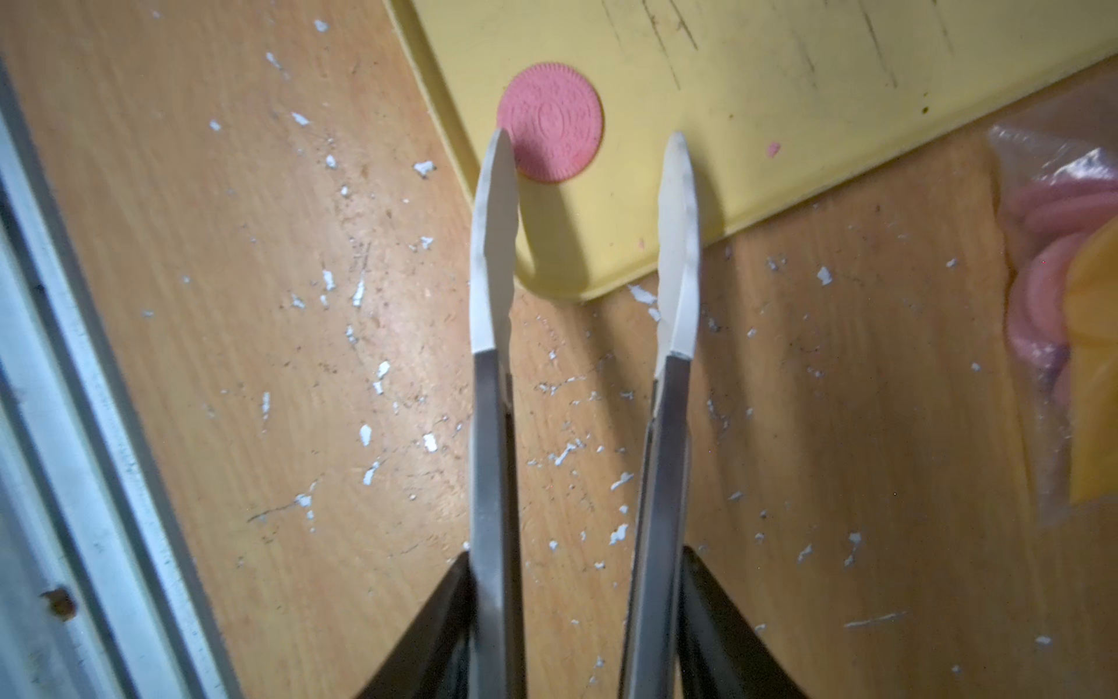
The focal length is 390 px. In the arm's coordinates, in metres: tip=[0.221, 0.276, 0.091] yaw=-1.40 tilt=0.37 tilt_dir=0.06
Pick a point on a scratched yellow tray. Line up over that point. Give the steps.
Scratched yellow tray: pixel (844, 81)
Spot straight below the gripper: (560, 446)
Gap right in the image ≈ 0.118 m
Gap up in the image ≈ 0.147 m
Image right, in the arm's axes = (cos(yaw), sin(yaw)) = (cos(-1.40), sin(-1.40)) = (0.170, -0.985)
Image up, in the arm's axes = (-sin(yaw), cos(yaw)) = (0.985, 0.170)
Move = gap right * image right + gap up * image up = 0.118 * (0.170, -0.985) + 0.147 * (0.985, 0.170) = (0.165, -0.091) m
Target = tip + move = (0.221, 0.276) + (0.165, -0.091) = (0.386, 0.185) m
Distance to move = sqrt(0.165^2 + (-0.091)^2) = 0.188 m
Lined up before moving (within 0.02 m)? 0.188 >= 0.02, so no
